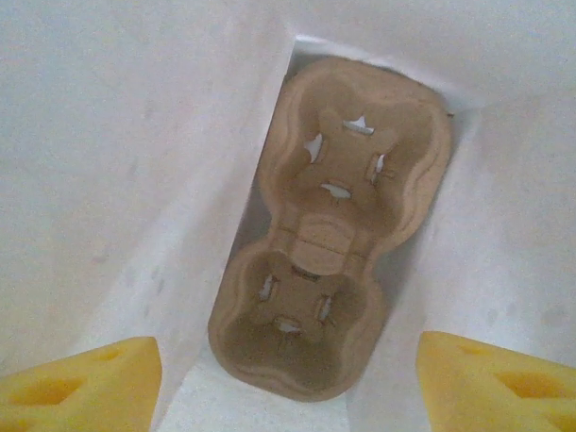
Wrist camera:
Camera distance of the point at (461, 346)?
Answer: 8.1 cm.
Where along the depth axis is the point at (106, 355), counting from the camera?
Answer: 8.0 cm.
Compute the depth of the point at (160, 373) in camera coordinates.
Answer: 9.6 cm.
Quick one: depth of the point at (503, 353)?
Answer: 7.7 cm.
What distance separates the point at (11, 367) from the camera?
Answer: 8.3 cm.
